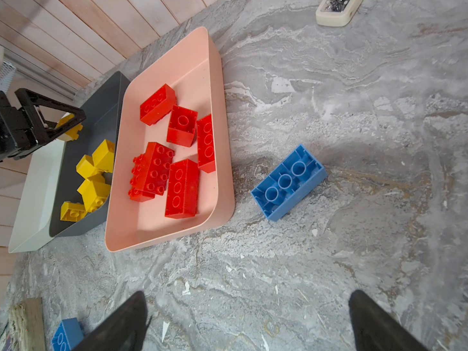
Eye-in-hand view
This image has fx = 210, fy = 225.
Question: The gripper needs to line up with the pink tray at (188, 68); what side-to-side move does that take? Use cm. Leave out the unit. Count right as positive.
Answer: -9

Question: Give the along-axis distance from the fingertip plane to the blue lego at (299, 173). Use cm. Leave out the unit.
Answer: 12

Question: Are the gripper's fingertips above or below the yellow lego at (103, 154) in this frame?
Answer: below

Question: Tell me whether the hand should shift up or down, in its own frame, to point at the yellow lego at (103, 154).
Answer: down

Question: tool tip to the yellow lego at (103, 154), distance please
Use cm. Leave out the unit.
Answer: 37

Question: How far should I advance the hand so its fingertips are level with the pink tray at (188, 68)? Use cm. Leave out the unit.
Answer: 33

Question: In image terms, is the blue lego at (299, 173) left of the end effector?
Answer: no

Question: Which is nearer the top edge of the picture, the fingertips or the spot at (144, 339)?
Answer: the fingertips

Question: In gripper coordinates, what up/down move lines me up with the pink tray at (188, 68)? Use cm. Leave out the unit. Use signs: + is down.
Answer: -8

